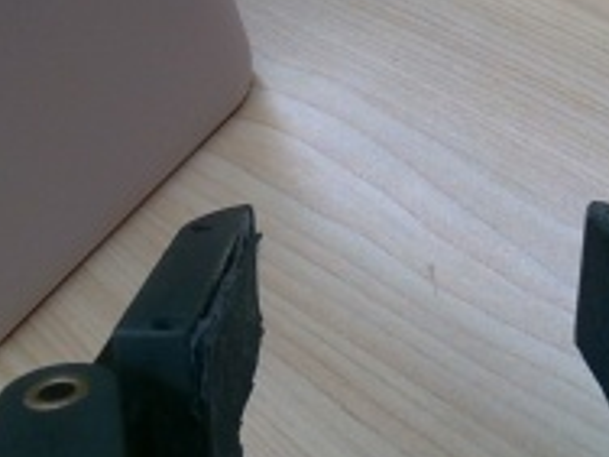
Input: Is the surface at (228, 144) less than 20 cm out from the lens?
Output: No
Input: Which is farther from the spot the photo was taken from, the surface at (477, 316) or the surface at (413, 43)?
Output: The surface at (413, 43)
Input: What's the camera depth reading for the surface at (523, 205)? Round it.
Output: Approximately 21 cm
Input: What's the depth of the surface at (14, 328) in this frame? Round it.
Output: Approximately 23 cm
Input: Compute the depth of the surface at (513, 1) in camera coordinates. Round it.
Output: Approximately 25 cm
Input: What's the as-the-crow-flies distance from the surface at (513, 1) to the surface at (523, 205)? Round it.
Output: Approximately 8 cm
